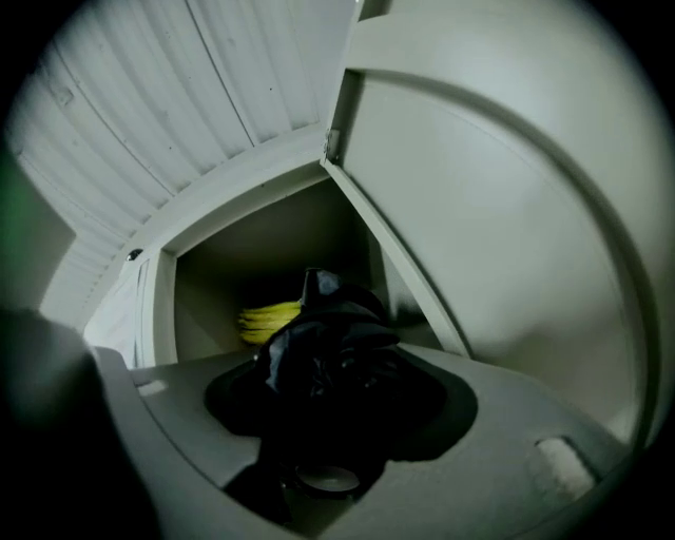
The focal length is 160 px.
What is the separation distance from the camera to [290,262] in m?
0.29

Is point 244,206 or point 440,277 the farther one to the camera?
point 244,206

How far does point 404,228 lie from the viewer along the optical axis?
0.11 meters

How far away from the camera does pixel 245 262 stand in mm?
234

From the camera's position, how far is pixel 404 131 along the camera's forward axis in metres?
0.08

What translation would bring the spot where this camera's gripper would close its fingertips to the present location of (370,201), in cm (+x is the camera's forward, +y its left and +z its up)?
(2.5, -3.5, 10.8)

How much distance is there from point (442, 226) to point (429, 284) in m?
0.04

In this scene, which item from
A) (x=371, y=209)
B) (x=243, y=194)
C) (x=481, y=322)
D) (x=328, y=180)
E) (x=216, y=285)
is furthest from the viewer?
(x=216, y=285)

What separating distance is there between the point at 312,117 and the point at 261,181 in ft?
3.77

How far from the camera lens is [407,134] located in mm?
77

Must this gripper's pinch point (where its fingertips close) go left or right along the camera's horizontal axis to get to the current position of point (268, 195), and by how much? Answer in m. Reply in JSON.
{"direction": "left", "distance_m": 0.073}

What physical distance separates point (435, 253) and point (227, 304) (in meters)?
0.33

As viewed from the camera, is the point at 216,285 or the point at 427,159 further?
the point at 216,285

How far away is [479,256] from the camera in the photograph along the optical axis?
0.209ft

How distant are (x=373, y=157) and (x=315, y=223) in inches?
5.52

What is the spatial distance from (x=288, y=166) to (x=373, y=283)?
33.0 centimetres

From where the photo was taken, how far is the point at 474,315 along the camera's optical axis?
0.07m

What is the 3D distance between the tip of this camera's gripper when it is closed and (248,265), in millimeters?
205

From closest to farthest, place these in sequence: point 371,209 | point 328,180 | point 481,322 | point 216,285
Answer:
1. point 481,322
2. point 371,209
3. point 328,180
4. point 216,285

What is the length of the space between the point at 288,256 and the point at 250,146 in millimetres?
1086

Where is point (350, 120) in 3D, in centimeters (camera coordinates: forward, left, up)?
(11.7, -1.1, 13.3)

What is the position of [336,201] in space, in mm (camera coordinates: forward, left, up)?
(223, 2, 91)

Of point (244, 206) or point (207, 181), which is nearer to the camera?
point (244, 206)

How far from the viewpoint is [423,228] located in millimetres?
93

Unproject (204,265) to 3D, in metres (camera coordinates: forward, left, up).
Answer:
(0.197, 0.201, -0.001)

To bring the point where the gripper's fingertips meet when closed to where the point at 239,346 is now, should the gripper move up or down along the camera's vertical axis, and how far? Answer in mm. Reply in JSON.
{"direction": "down", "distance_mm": 100}

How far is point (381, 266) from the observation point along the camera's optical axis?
29.2 cm
